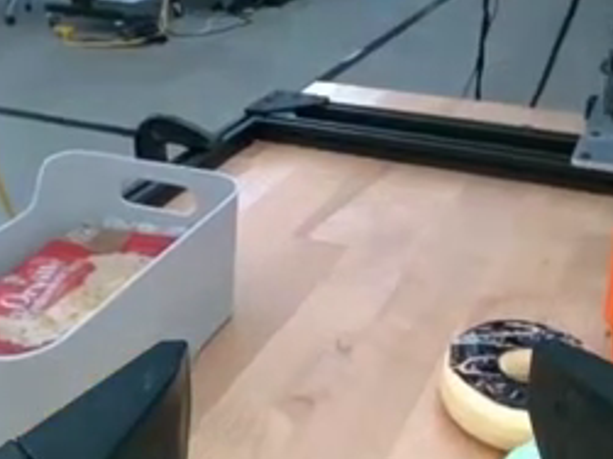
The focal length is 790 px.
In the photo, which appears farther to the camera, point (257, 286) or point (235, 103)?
point (235, 103)

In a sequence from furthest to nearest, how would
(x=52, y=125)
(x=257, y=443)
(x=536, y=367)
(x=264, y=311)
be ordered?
(x=52, y=125) → (x=264, y=311) → (x=257, y=443) → (x=536, y=367)

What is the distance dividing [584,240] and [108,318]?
0.349 metres

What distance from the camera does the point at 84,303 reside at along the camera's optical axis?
41.9 centimetres

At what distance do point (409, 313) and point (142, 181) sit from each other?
19.6 centimetres

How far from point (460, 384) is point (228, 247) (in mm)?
154

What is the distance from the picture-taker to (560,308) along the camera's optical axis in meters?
0.482

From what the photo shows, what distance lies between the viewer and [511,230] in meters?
0.569

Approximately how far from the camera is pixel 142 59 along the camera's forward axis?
3874mm

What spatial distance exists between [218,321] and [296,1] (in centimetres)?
464.8

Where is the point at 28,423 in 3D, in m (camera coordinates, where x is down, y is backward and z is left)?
(0.083, -0.334, 0.119)

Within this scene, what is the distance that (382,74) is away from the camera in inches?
140.68

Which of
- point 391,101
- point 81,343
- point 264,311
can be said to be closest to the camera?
point 81,343

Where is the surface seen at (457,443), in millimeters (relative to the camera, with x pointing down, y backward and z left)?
(103, -382, -72)

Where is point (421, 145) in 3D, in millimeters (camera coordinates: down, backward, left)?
(-71, -676, -97)

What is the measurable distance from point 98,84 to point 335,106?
3038mm

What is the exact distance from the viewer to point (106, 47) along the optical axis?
4.121 metres

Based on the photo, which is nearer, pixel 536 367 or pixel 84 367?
pixel 536 367

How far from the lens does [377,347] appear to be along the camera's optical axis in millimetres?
451

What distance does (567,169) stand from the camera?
0.625 m

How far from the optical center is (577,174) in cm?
62.2

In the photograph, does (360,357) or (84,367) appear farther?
(360,357)

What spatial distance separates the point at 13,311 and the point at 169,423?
0.352 meters
